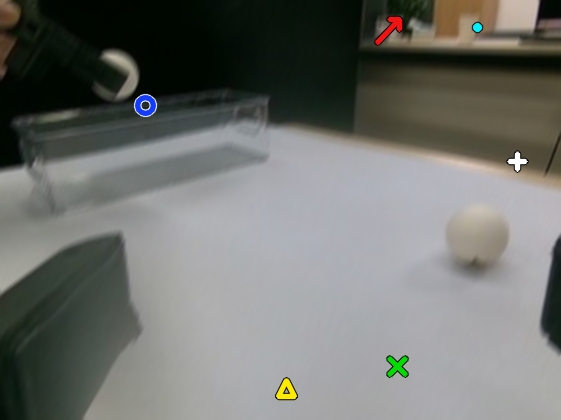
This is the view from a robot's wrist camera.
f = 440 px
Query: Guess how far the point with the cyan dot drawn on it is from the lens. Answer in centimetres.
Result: Its depth is about 195 cm.
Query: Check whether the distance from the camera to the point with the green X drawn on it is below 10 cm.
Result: No
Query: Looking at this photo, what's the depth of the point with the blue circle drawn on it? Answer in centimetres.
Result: About 51 cm.
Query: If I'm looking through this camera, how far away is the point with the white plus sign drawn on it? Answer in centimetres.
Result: Close to 149 cm.
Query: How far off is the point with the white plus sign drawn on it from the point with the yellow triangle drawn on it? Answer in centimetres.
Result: About 155 cm, straight-line.
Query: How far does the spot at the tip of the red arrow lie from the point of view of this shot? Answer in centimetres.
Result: Somewhere near 210 cm.
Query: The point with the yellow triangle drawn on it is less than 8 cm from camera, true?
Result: No
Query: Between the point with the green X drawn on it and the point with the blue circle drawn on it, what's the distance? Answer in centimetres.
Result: 42 cm
